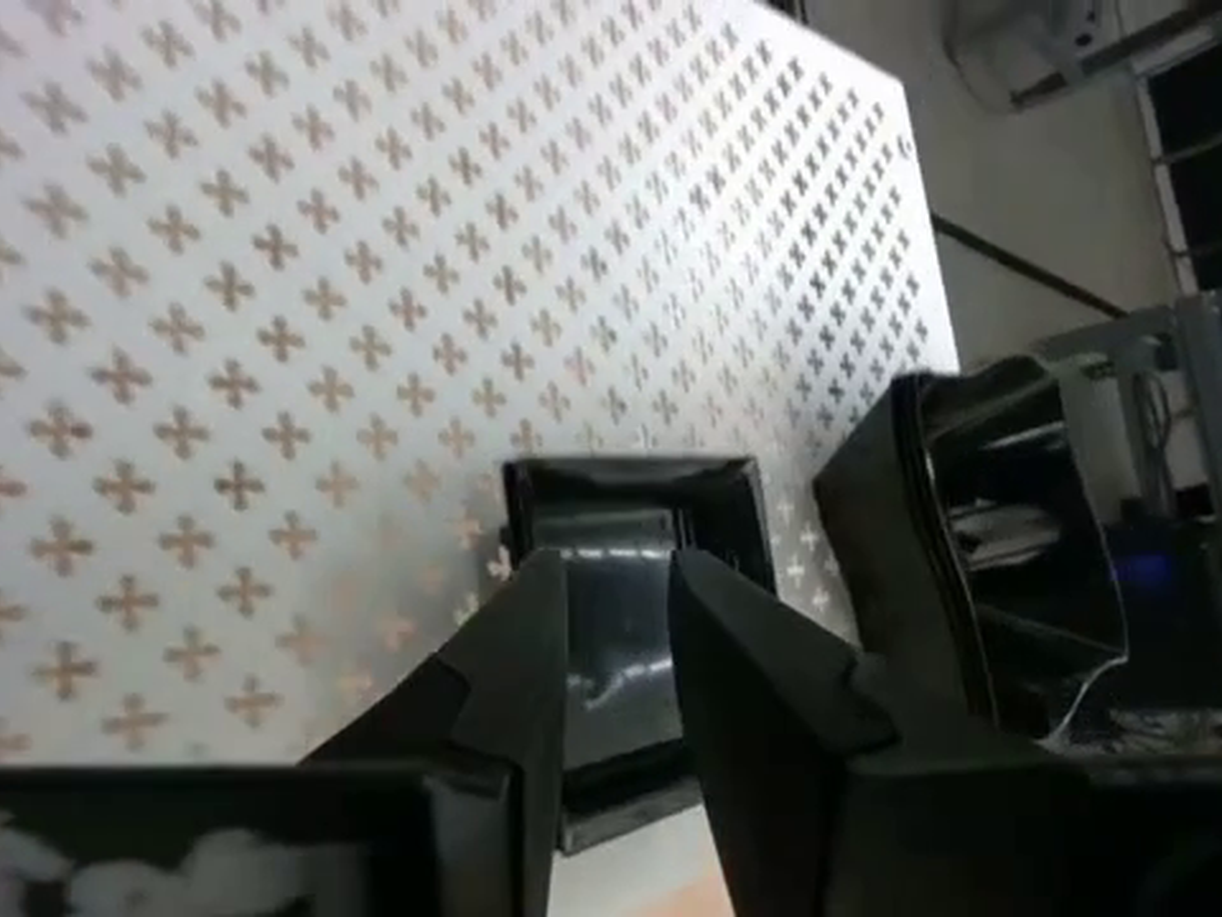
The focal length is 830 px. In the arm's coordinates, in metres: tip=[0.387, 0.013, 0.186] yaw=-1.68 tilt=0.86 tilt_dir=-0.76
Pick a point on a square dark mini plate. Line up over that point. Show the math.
Square dark mini plate: pixel (614, 510)
Spot straight below the gripper: (464, 622)
Gap right in the image ≈ 0.018 m
Gap up in the image ≈ 0.018 m
Image right, in the arm's axes = (cos(yaw), sin(yaw)) = (cos(-1.68), sin(-1.68)) = (-0.109, -0.994)
Image up, in the arm's axes = (-sin(yaw), cos(yaw)) = (0.994, -0.109)
Move = gap right × image right + gap up × image up = 0.018 × (-0.109, -0.994) + 0.018 × (0.994, -0.109) = (0.016, -0.020) m
Target = tip + move = (0.387, 0.013) + (0.016, -0.020) = (0.403, -0.007) m
Length of the move = √(0.016² + (-0.020)²) = 0.026 m
Already lined up (within 0.02 m)? 0.026 ≥ 0.02, so no
